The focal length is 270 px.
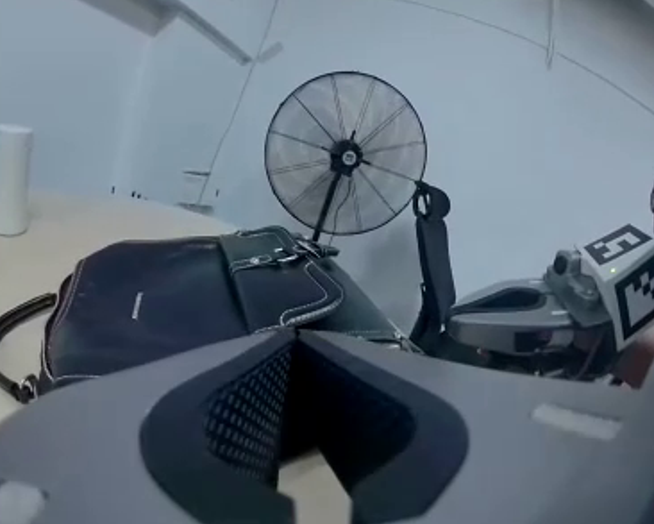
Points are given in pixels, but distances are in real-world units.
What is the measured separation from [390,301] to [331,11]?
1861 millimetres

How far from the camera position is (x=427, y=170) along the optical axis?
1.45 m

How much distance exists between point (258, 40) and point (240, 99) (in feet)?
1.28

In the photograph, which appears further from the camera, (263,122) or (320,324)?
(263,122)

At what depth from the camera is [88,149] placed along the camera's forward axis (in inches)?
30.81

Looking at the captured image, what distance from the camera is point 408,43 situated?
1224 millimetres

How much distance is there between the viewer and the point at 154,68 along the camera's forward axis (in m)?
0.82

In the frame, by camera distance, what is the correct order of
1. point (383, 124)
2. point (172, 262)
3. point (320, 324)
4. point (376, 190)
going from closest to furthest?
1. point (320, 324)
2. point (172, 262)
3. point (383, 124)
4. point (376, 190)

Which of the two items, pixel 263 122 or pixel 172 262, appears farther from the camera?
pixel 263 122

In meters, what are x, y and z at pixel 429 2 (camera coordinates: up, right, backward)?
(1.484, 0.682, -1.114)

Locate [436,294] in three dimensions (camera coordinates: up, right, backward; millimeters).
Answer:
(-134, 430, -1058)

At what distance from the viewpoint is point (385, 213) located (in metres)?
1.28

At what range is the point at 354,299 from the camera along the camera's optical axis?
0.28 m

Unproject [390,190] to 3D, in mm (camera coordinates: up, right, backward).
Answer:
(330, 306, -1239)

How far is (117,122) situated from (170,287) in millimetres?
1129

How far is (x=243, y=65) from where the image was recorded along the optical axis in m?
1.30

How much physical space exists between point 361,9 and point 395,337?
1819mm

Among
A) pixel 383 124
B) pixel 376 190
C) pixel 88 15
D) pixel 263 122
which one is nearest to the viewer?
pixel 88 15

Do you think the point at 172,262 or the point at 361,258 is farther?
the point at 361,258

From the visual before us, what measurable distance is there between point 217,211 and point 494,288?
1678 mm

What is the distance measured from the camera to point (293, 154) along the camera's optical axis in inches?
45.13

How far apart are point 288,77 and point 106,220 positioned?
4.590 feet

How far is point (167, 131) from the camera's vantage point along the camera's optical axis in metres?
1.07
